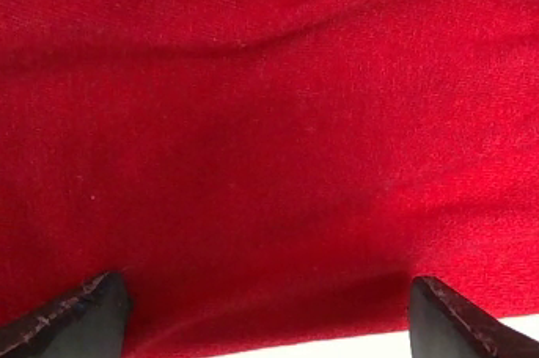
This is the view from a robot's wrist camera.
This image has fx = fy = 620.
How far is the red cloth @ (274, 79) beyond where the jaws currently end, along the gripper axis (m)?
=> 0.035 m.
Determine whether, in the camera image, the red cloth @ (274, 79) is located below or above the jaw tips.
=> Above.
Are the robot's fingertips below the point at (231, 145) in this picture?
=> Yes.
